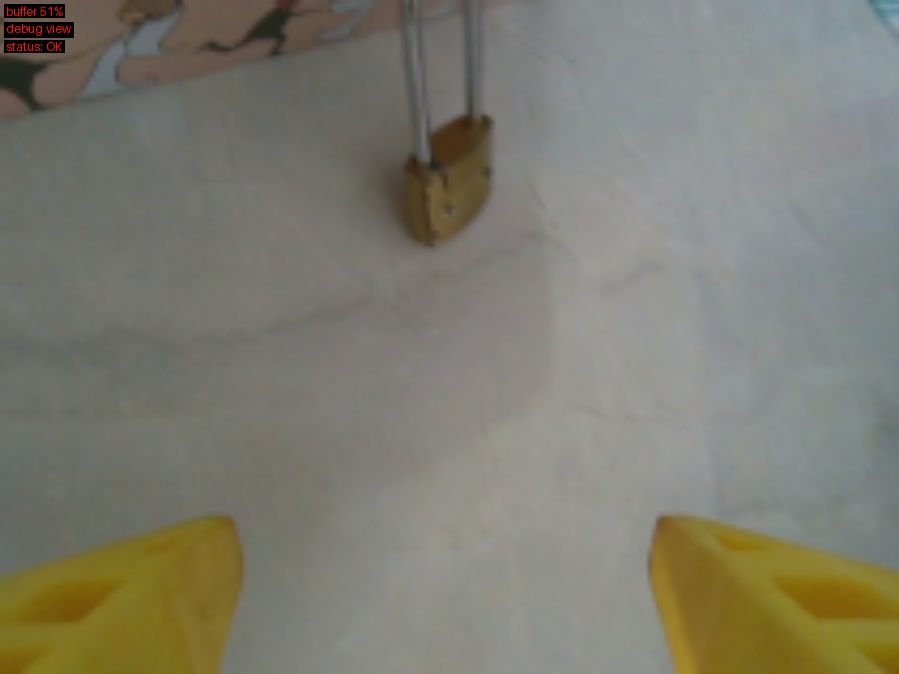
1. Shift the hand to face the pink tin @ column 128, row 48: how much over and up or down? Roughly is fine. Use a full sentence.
Aiming the tool tip at the pink tin @ column 128, row 48 without moving forward requires 6 cm to the left and 8 cm up.
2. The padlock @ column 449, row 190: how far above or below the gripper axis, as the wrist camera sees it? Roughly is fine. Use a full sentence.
In the wrist camera image, the vertical offset of the padlock @ column 449, row 190 from the gripper's pointing line is 4 cm up.
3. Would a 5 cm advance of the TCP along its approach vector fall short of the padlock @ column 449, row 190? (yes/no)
yes
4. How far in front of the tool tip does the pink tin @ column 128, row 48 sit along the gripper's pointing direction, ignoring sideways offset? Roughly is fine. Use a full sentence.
In the gripper's forward direction, the gap from the tips to the pink tin @ column 128, row 48 measures 5 cm.
